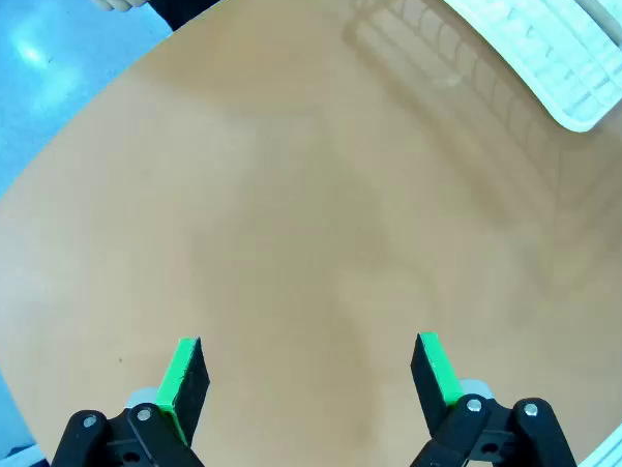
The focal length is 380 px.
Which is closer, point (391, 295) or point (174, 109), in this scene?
point (391, 295)

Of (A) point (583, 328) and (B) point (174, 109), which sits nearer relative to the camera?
(A) point (583, 328)

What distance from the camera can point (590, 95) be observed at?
28.5 centimetres

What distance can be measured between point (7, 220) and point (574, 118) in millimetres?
616

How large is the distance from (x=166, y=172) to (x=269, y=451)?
0.263 metres

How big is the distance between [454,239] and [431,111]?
112 millimetres

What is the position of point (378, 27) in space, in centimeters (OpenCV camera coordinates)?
(6.5, -19.7, 31.9)

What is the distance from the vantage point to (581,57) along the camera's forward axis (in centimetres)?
29.1

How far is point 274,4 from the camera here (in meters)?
0.333

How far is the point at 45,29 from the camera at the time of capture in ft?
4.495

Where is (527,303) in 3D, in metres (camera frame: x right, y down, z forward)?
(0.181, 0.058, 0.275)

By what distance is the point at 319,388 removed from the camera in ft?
0.934

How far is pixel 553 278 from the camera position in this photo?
27.5 cm

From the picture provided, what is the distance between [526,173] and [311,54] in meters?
0.221

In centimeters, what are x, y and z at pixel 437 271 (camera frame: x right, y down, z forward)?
(10.1, 3.0, 28.7)

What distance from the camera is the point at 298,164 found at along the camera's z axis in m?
0.309

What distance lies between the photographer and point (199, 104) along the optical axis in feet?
1.071

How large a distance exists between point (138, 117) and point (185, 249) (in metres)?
0.145

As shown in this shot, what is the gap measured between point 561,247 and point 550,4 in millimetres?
275

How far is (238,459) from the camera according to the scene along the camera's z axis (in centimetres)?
28.3

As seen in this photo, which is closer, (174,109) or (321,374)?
(321,374)
